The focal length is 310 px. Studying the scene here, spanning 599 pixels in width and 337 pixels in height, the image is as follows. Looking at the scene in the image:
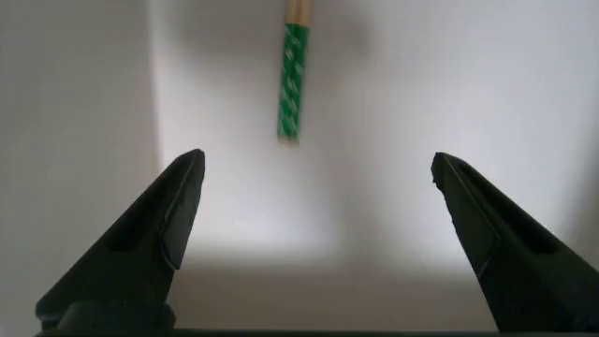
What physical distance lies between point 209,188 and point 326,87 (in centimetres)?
11.5

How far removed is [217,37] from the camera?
20.0 cm

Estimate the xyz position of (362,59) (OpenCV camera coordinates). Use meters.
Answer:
(0.043, -0.072, 0.203)

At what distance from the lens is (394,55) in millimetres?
201

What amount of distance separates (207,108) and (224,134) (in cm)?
2.1

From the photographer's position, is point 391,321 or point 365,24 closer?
point 365,24

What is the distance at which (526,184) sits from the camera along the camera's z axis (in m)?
0.222

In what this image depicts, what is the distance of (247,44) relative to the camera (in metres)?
0.202

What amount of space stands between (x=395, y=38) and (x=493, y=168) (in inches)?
4.56

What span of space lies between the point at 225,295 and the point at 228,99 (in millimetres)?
166

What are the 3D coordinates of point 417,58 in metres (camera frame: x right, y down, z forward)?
(0.079, -0.072, 0.201)

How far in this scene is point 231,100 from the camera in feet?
0.701

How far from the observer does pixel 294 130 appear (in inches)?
8.54

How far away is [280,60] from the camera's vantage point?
0.668 ft

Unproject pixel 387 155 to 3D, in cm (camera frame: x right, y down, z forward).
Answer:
(6.6, -0.9, 22.3)

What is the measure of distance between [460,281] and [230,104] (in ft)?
0.761

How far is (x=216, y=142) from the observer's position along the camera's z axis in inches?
8.76

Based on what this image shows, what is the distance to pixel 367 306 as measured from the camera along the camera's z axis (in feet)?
0.873

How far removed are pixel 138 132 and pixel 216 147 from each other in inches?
2.02
